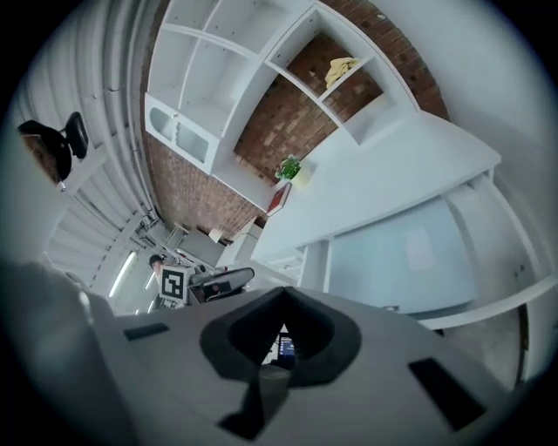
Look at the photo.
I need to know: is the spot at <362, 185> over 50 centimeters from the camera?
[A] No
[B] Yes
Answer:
A
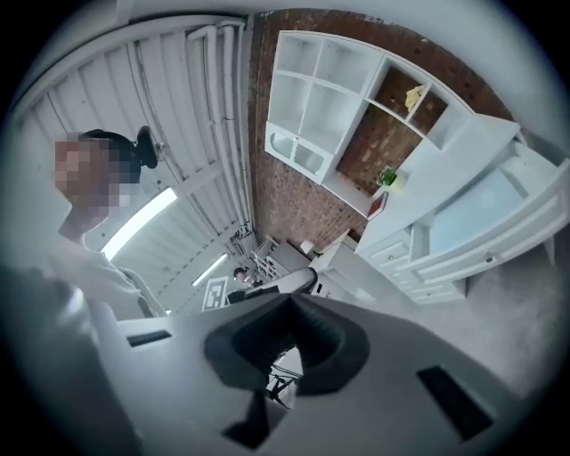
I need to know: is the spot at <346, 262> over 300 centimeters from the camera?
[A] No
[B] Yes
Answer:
A
